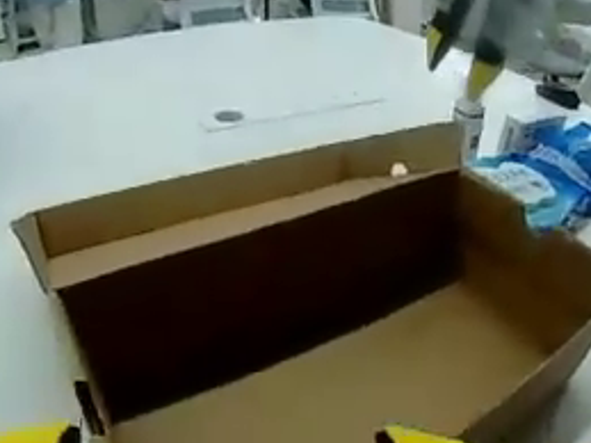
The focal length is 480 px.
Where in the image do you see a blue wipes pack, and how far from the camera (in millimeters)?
[569,167], 475 millimeters

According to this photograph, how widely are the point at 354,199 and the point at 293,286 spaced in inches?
2.57

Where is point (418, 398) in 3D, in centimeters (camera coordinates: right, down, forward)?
(7.8, 10.8, 27.8)

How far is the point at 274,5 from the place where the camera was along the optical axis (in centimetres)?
348.1

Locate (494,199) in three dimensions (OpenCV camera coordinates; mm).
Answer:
(142, -14, 322)

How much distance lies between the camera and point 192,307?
260 millimetres

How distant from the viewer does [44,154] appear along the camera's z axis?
0.519 meters

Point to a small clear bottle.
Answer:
(473, 110)

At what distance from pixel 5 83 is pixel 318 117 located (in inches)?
23.25

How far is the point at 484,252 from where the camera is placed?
0.342m

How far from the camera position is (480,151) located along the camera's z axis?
58.5 cm

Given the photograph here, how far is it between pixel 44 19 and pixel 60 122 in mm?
2321

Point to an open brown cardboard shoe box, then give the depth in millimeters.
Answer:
[332, 343], 312 millimeters

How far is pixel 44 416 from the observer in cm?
24.3

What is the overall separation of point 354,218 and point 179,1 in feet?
8.356

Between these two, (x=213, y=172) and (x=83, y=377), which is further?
(x=213, y=172)

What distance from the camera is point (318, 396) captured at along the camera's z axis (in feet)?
0.906

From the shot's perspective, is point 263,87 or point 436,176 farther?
point 263,87

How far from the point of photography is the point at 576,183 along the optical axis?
1.500 ft

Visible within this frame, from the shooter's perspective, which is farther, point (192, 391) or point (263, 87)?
point (263, 87)
